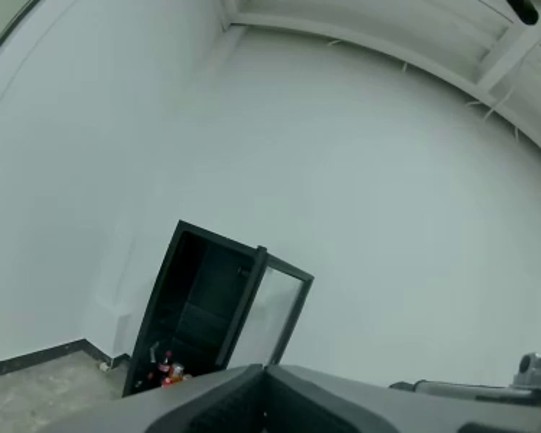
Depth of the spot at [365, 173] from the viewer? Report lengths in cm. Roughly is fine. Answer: 124 cm, roughly.
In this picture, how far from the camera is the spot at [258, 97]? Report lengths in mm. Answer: It's about 1421 mm away.
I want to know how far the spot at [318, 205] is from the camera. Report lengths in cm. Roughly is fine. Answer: I'd estimate 121 cm.
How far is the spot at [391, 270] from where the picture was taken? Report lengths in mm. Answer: 1087 mm from the camera.
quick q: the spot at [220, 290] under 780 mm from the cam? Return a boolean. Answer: false
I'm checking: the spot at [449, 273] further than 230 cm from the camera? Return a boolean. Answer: false
